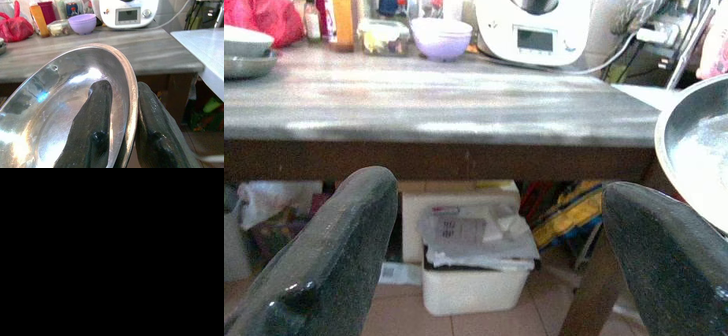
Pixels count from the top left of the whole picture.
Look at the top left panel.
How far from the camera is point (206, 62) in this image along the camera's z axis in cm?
36.8

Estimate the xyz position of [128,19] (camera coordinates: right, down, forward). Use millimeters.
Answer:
(75, -298, 671)

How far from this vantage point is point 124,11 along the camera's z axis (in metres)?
0.679

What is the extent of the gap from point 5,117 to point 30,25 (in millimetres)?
804

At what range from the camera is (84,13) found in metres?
0.879

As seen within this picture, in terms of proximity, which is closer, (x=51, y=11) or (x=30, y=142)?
(x=30, y=142)

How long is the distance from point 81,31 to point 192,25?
2.044 feet

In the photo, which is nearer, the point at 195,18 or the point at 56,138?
the point at 56,138

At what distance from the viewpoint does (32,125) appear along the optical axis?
0.168m

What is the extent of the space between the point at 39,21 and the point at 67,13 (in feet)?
0.725

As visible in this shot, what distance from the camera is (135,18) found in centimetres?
66.3

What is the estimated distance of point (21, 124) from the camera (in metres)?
0.168

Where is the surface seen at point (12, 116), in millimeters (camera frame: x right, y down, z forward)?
(-119, 40, 167)

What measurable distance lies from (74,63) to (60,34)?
0.646 m

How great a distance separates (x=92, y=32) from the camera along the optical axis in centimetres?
73.3

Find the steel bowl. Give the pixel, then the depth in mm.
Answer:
(52, 111), 173 mm

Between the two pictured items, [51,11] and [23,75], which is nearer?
[23,75]

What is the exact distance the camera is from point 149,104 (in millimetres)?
71
